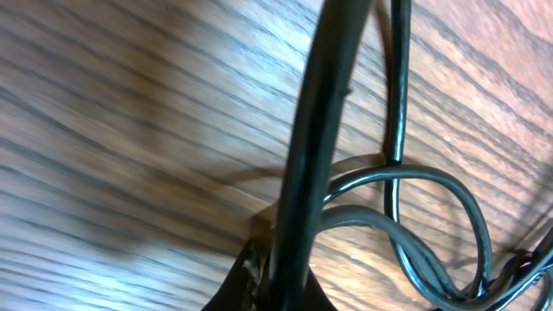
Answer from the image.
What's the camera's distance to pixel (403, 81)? 8.8cm
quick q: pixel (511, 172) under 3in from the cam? no
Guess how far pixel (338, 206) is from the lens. 10.0cm
